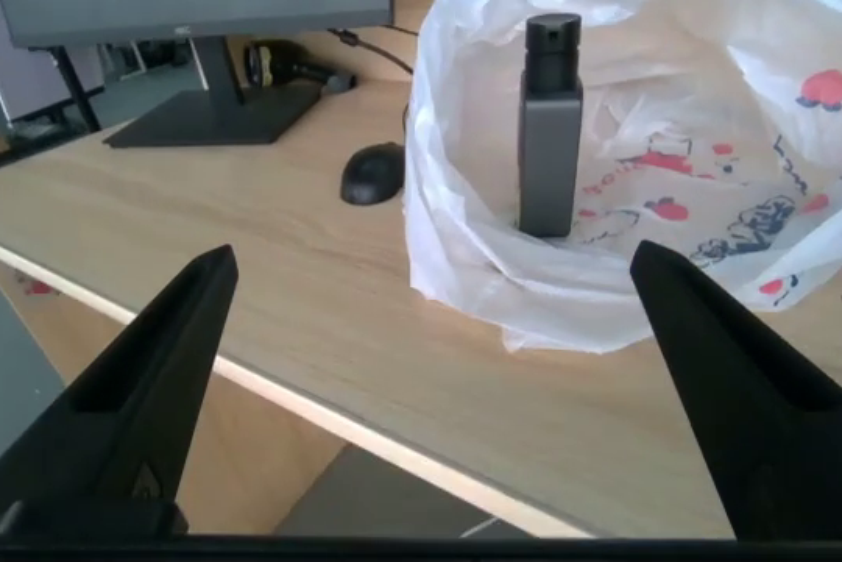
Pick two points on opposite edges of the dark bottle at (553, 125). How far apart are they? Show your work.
Actual span ≈ 3.7 cm
Edges: (520, 123), (581, 127)
Span in the image = √((581 − 520)² + (127 − 123)²) = 61 px
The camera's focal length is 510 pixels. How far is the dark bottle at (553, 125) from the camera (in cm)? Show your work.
Distance from the camera = focal length × actual span ÷ span in the image = 510 × 3.7 ÷ 61 = 30.9 cm
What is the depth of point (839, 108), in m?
0.346
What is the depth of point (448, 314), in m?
0.305
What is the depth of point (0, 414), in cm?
163.6
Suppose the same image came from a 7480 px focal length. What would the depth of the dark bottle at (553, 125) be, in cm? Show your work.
Distance from the camera = focal length × actual span ÷ span in the image = 7480 × 3.7 ÷ 61 = 453.7 cm
